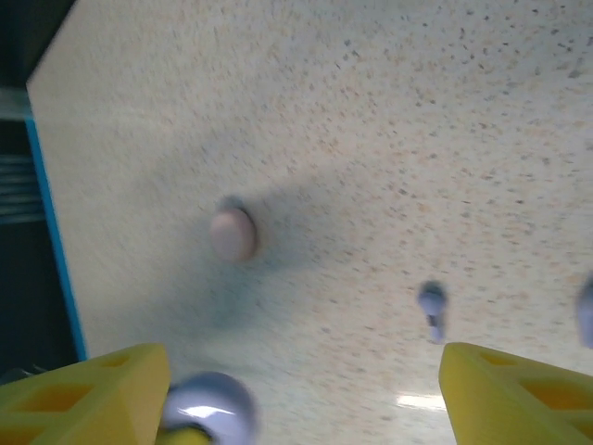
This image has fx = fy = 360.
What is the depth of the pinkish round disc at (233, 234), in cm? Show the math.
Real span ~ 4.6 cm
Endpoints: (233, 209), (233, 261)
Span in the image = 261 - 209 = 52 px
Distance = focal length * real span / span in the image = 360 * 4.6 / 52 = 31.8 cm
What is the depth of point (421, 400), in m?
0.239
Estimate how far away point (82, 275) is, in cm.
58.1
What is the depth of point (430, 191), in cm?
21.8
